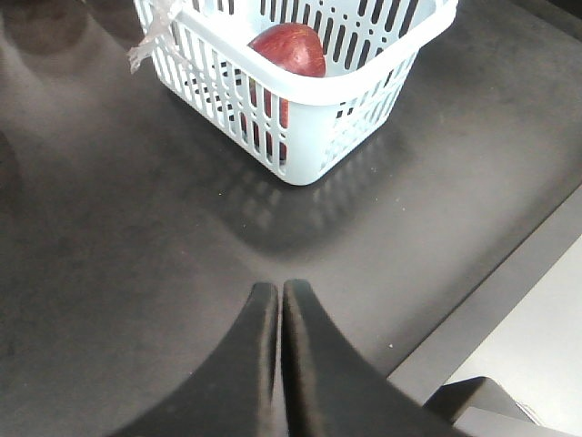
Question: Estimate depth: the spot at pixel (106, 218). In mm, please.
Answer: 400 millimeters

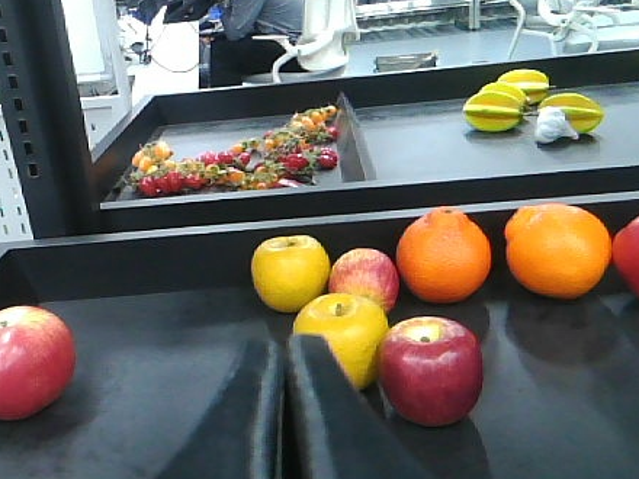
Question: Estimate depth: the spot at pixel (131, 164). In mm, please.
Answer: 1280 millimeters

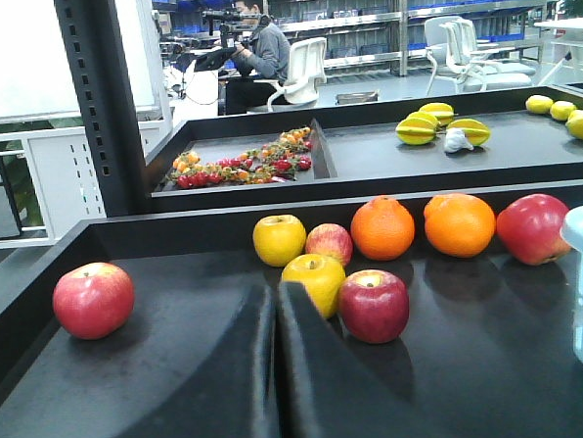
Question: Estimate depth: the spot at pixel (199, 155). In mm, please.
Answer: 1396 millimeters

